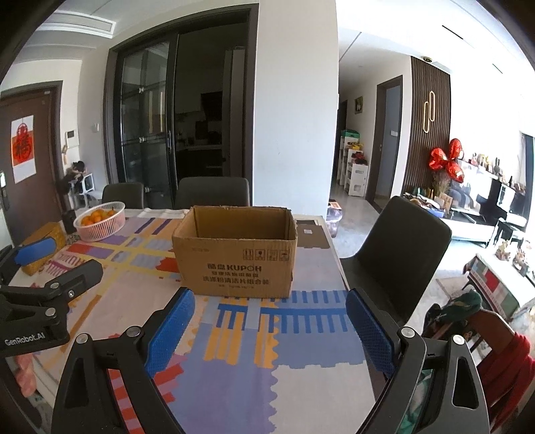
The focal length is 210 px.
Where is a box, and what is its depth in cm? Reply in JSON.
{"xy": [229, 250], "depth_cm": 35.7}
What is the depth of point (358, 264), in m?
0.884
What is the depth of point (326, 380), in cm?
25.5
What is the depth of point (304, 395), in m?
0.233
